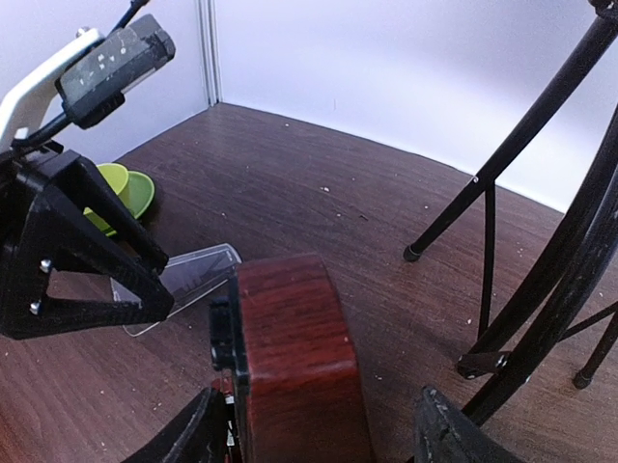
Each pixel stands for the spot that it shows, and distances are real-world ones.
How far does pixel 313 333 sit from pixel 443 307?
0.277m

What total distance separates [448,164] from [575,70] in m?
0.419

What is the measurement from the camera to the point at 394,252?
36.4 cm

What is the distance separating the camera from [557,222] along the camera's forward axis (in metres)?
0.419

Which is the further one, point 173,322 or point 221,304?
point 173,322

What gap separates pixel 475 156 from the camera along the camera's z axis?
1.634 feet

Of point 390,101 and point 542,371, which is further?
point 390,101

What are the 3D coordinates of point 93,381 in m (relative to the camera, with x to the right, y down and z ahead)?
(-0.200, 0.138, 0.228)

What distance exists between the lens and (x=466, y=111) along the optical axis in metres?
0.466

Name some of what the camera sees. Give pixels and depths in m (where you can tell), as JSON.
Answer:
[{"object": "bowl", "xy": [121, 188]}, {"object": "metronome", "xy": [290, 357], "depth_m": 0.067}]

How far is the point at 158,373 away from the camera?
24.5 centimetres

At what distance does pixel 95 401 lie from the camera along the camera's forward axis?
0.703 feet

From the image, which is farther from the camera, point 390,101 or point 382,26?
point 390,101

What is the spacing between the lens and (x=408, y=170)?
493 millimetres

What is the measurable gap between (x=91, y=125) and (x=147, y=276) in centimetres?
7.0

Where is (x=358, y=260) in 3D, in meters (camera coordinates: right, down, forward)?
(0.049, 0.034, 0.353)

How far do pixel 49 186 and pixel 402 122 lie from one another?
1.762 ft

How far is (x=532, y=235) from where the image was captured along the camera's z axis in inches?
15.46
